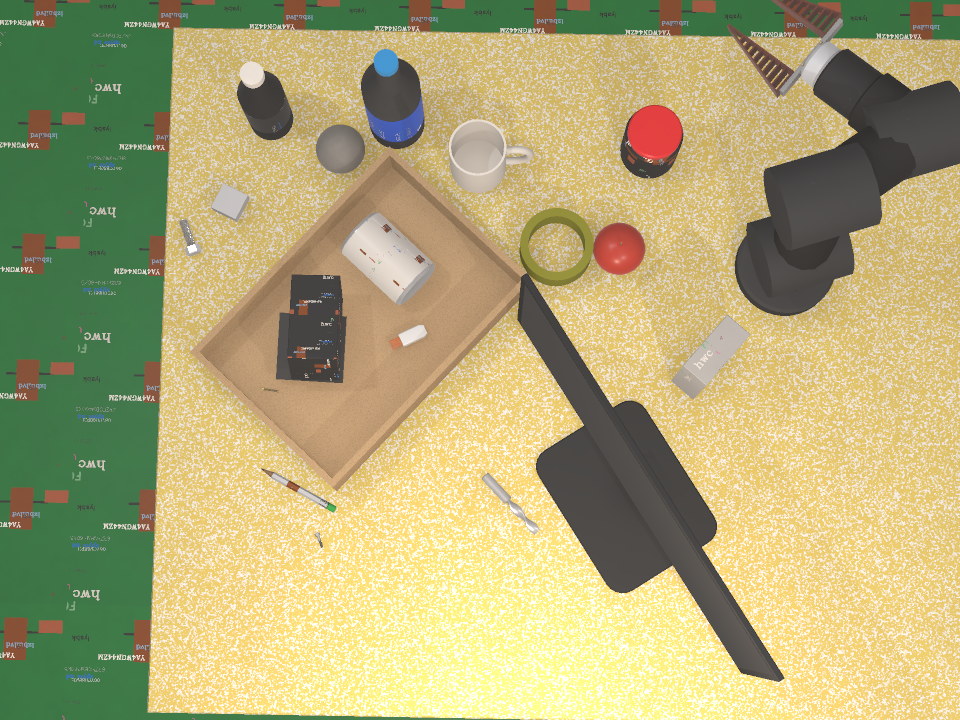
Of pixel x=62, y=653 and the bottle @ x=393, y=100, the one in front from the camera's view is the bottle @ x=393, y=100.
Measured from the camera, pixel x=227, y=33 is 2.73 metres away.
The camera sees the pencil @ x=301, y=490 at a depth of 2.64 metres.
